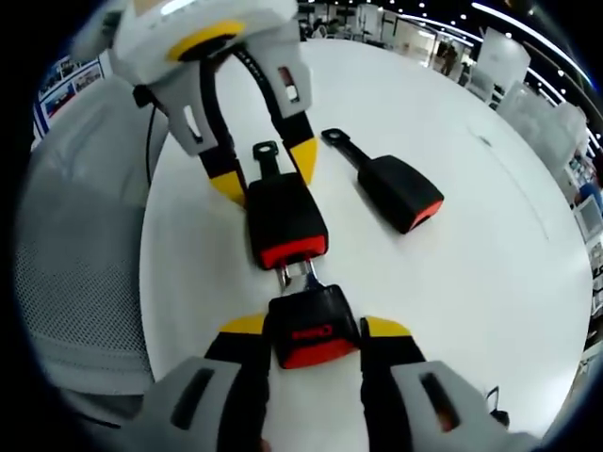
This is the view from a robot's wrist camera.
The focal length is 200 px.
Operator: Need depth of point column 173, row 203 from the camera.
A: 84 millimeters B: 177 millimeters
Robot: B
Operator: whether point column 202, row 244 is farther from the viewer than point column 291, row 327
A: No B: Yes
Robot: B
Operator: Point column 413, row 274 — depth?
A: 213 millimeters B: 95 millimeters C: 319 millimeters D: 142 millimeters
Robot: D
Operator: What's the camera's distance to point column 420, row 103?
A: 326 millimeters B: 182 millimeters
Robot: A
